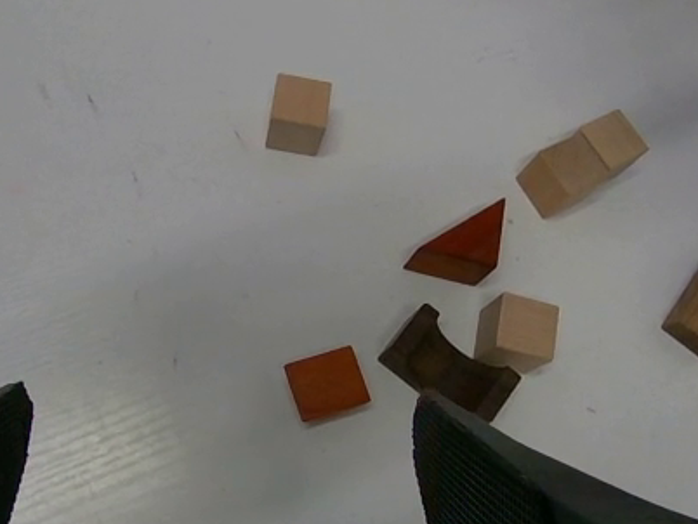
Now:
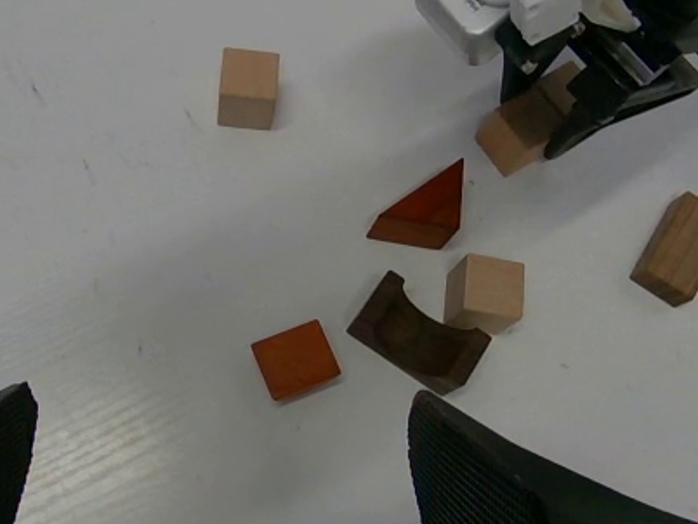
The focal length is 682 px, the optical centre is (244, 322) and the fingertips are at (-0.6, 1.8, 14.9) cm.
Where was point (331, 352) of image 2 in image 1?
[362, 379]
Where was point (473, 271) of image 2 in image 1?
[507, 310]
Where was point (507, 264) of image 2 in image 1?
[542, 305]
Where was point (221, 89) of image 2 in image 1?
[272, 112]
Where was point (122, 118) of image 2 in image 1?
[173, 134]
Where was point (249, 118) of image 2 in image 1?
[296, 143]
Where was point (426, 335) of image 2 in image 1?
[456, 370]
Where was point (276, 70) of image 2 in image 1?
[328, 98]
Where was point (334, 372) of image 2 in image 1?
[363, 398]
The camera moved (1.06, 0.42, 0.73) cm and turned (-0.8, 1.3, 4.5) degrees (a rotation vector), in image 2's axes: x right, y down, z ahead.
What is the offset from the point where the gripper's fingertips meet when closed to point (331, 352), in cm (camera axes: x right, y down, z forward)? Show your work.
Same point in image 1: (362, 379)
Lens distortion: small
With the camera's turn undone = (362, 379) rotated by (0.8, -1.3, -4.5) degrees = (350, 360)
Disparity in x = 350 − 331 = 19 px
Pixels from centre = 350 − 244 = 106 px
Depth = (focal length × move right − pixels from centre × move ahead) / disparity = (682 × 1.06 − 106 × 0.73) / 19 = (722.92 − 77.38) / 19 = 645.54 / 19 = 34.0 cm
Right of the camera = (x − centre x) × depth / focal length = (331 − 244) × 34.0 / 682 = 4.3 cm
Down from the camera = (y − centre y) × depth / focal length = (352 − 322) × 34.0 / 682 = 1.5 cm
From the fingertips = (right, down, depth) − fingertips = (4.3, 1.5, 34.0) − (-0.6, 1.8, 14.9) = (4.9, -0.3, 19.1) cm
Between the fingers? no
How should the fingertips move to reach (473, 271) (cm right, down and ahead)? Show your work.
Same point in image 1: (507, 310)
Lens distortion: small, but there's too little parallax to triangulate reliably
Depth by eye ≈ 33.6 cm
Right of the camera = (x − centre x) × depth / focal length = (473 − 244) × 33.6 / 682 = 11.3 cm
Down from the camera = (y − centre y) × depth / focal length = (271 − 322) × 33.6 / 682 = -2.5 cm
From the fingertips = (right, down, depth) − fingertips = (11.3, -2.5, 33.6) − (-0.6, 1.8, 14.9) = (11.9, -4.3, 18.7) cm
Between the fingers? no
